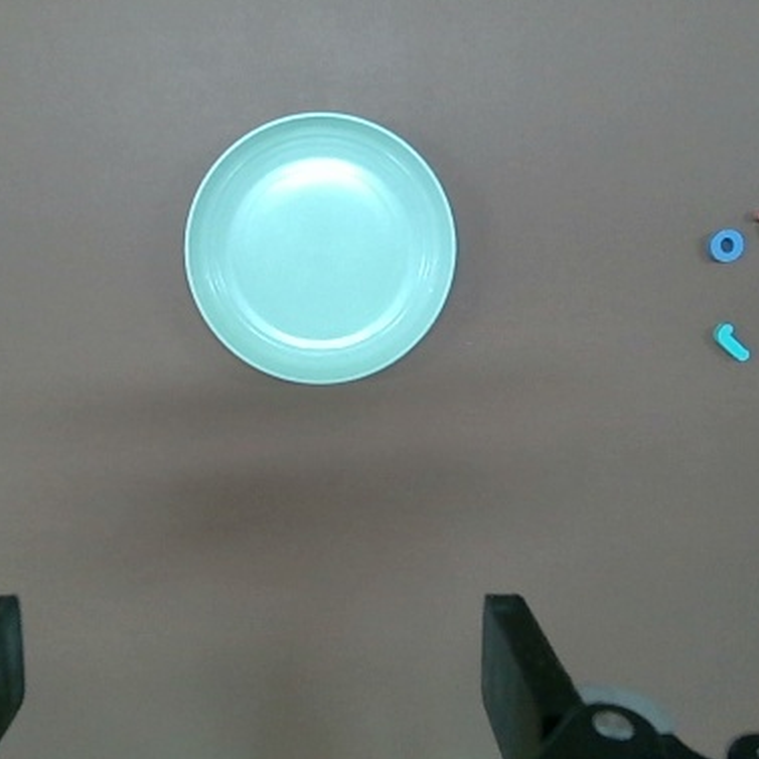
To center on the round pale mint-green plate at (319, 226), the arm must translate right.
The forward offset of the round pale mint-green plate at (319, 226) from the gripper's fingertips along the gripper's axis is 43.2 cm.
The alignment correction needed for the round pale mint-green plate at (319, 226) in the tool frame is 2.1 cm to the right and 9.3 cm up.
